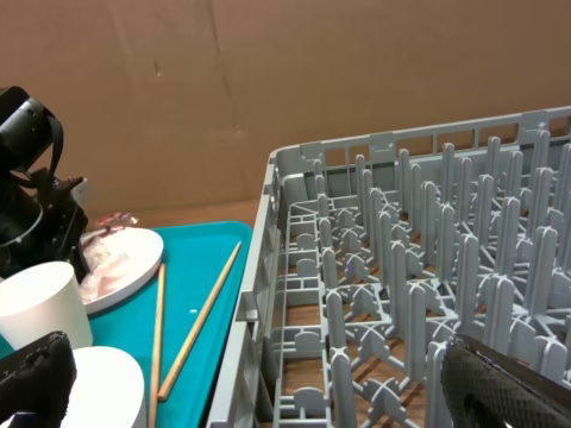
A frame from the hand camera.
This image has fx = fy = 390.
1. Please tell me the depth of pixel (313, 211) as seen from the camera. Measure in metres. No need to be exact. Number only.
0.52
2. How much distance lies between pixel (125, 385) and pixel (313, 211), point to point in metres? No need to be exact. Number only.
0.32
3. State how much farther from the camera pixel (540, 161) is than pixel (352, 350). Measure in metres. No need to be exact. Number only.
0.19
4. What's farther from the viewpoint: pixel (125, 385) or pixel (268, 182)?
pixel (268, 182)
